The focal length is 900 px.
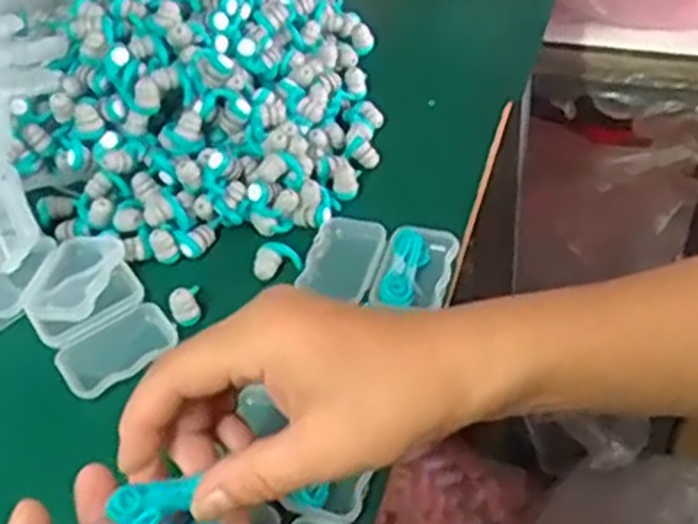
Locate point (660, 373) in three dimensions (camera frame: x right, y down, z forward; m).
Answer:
(0.116, 0.042, 0.331)

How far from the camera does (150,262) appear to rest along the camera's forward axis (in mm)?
489

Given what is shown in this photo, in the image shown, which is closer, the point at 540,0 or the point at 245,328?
the point at 245,328

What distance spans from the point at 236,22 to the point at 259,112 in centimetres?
6.9

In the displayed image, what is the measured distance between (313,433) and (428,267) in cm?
18.1

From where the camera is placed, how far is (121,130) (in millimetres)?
508

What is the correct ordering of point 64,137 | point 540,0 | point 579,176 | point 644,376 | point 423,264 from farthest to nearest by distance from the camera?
1. point 579,176
2. point 540,0
3. point 64,137
4. point 423,264
5. point 644,376

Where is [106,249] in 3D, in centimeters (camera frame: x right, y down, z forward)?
(-13.0, -0.7, 48.7)

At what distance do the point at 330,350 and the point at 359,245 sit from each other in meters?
0.187

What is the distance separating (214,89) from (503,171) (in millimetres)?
333

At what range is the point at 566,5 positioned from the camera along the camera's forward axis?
695 mm

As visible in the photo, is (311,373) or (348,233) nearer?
(311,373)

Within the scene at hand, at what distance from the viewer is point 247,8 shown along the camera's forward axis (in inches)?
22.16

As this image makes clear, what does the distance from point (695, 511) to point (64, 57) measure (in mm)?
888

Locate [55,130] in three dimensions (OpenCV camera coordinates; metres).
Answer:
(-0.166, -0.075, 0.514)

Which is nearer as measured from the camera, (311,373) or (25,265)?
(311,373)

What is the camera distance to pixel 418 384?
298 mm

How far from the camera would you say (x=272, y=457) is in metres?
0.307

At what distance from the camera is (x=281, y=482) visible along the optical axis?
30.6 cm

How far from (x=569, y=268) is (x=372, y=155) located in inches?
21.29

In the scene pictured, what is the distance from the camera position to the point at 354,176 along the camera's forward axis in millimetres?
507

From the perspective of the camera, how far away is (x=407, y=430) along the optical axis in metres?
0.299

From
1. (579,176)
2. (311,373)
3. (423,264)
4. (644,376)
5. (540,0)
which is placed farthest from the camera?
(579,176)
